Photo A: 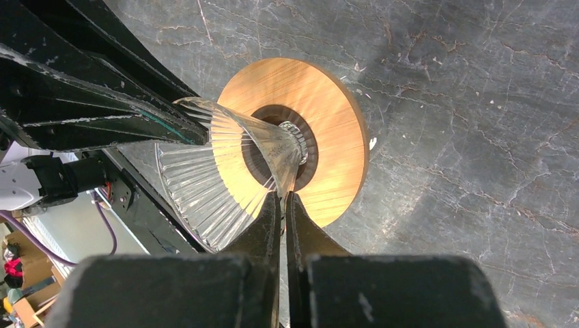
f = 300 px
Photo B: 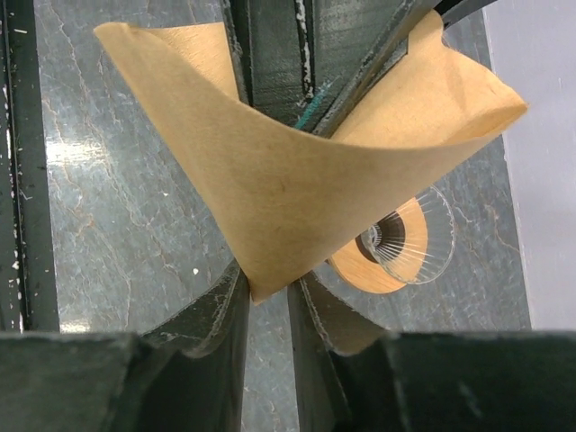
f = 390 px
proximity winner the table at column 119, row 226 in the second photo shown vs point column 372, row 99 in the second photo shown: point column 372, row 99 in the second photo shown
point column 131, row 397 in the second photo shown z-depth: 3.2 centimeters
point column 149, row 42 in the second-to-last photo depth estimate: 44.9 centimeters
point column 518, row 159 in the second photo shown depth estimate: 67.1 centimeters
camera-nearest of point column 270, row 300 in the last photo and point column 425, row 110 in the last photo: point column 425, row 110 in the last photo
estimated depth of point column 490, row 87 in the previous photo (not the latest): 24.8 centimeters
